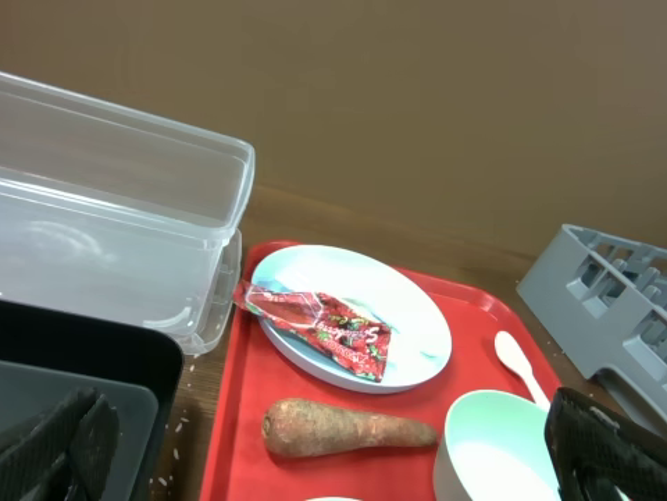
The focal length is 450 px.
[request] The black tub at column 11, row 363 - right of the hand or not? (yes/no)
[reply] no
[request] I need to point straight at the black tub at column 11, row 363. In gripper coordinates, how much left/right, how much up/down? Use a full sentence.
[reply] It's 19.2 cm left and 10.7 cm down in the gripper's frame.
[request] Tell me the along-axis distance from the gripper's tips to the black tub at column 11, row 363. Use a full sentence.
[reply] Along the tool axis, the black tub at column 11, row 363 sits beyond the tool tip by 14.1 cm.
